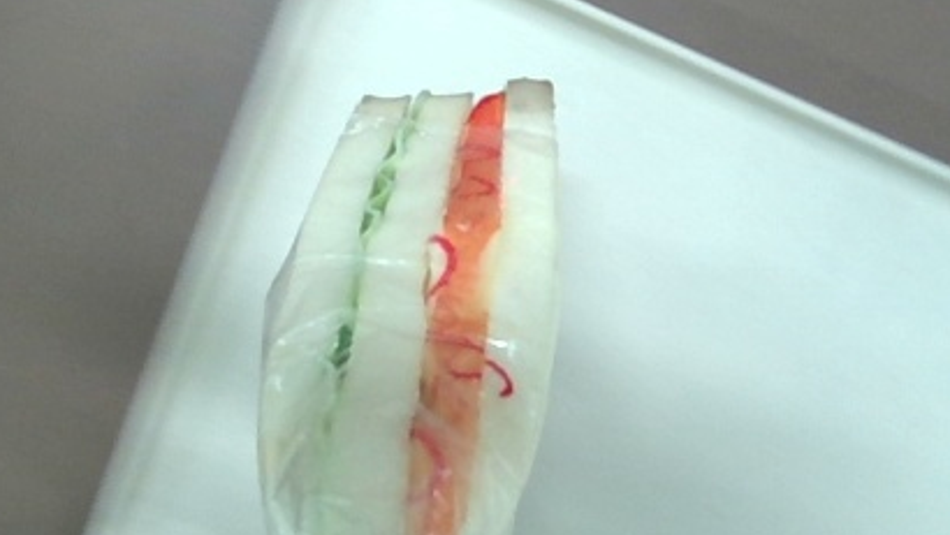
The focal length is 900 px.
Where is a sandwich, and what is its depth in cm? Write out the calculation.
Position in the image: (406, 406)
Opposite edges: (257, 452), (532, 466)
Span in pixels = sqrt((532 - 257)^2 + (466 - 452)^2) = 275 px
Real span: about 4.1 cm
Distance = focal length * real span / span in pixels = 900 * 4.1 / 275 = 13.4 cm
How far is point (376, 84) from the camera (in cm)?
28.0
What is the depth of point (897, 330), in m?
0.297
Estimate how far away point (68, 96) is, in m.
0.280
